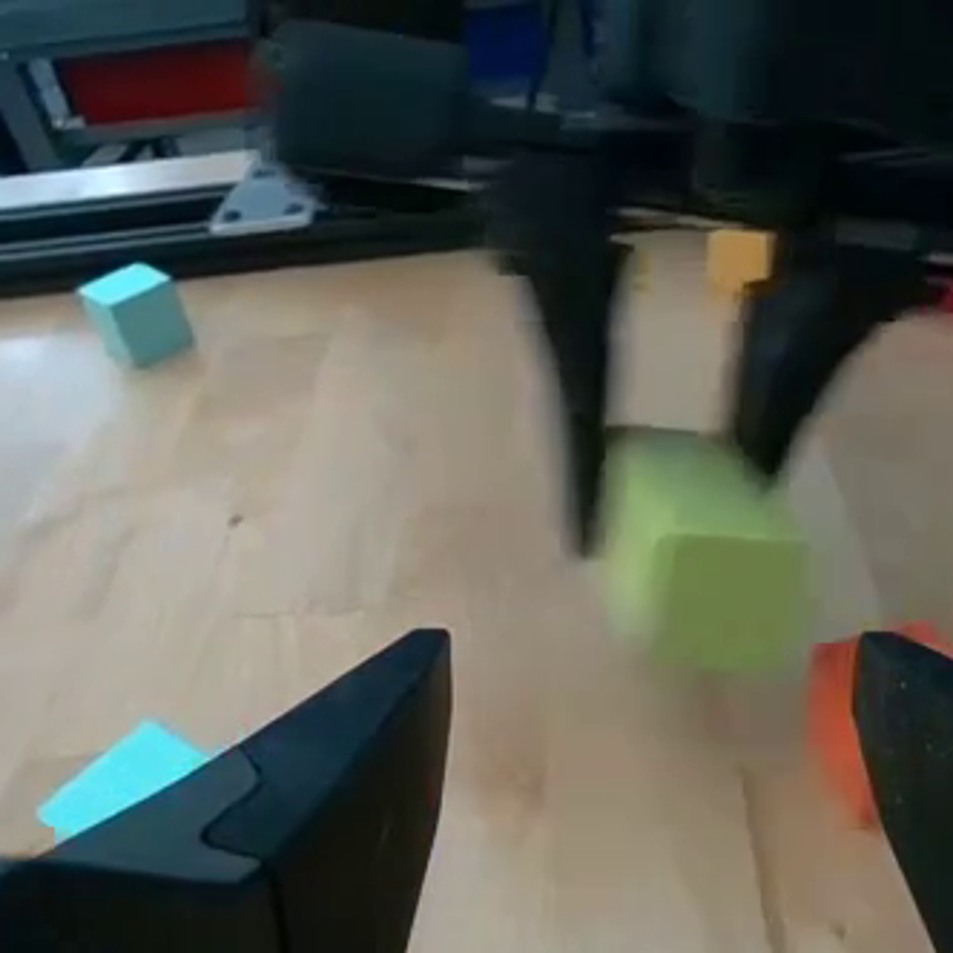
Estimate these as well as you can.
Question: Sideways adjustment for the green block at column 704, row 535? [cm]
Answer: Around 1.5 cm to the right.

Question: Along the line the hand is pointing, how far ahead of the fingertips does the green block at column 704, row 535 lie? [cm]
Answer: I'd say 6.2 cm.

